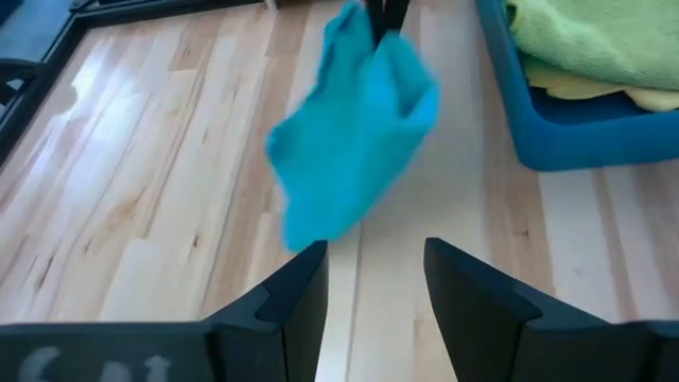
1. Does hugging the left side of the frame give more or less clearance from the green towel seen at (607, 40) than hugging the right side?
more
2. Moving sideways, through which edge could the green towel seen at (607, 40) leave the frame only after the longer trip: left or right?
left
